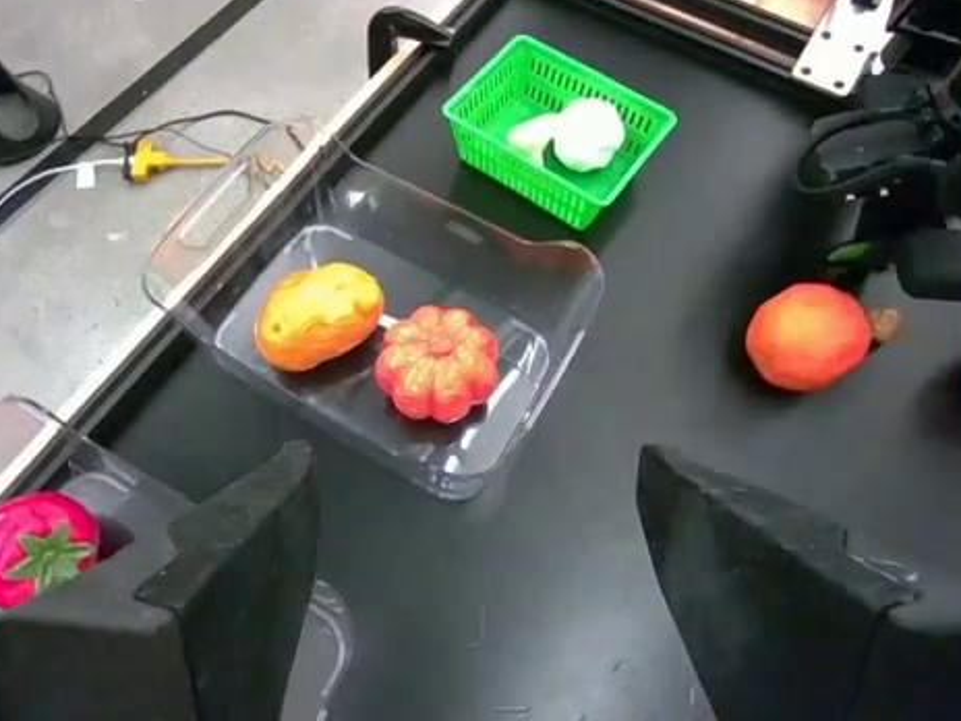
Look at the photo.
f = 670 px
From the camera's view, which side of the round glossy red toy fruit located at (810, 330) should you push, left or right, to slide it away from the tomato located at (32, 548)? left
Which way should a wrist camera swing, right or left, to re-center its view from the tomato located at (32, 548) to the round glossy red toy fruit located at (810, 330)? right
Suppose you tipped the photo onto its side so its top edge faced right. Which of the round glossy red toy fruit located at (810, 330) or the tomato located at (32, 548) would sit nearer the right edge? the round glossy red toy fruit
